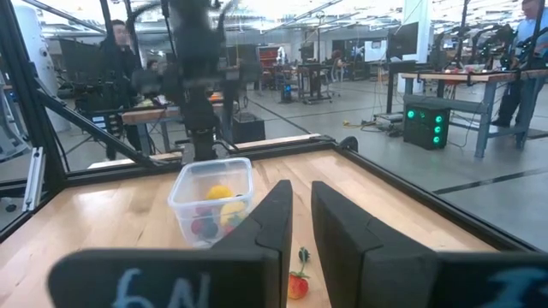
If you measured from the camera, would point [366, 124] or point [294, 38] be closer? Answer in JSON.
Answer: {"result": "point [366, 124]"}
the camera and point [428, 84] less than 3 m apart? Answer in JSON.
Answer: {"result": false}
How far does point [317, 148] lie from the point of view of this shot (m)? Answer in JSON.
Answer: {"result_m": 0.81}
Of point [305, 130] and point [384, 19], which has the smaller depth? Answer in JSON.
Answer: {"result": "point [305, 130]"}
In this picture, how far from the camera is point [330, 69] (m)? Answer in JSON.
Answer: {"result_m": 4.79}
In the actual world, point [294, 38] is how far from point [305, 130] (m)? Answer in JSON.
Answer: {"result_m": 1.95}
what is distance between point [330, 69] and point [366, 124]
Report lengths in m. Answer in JSON.
Answer: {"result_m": 1.38}
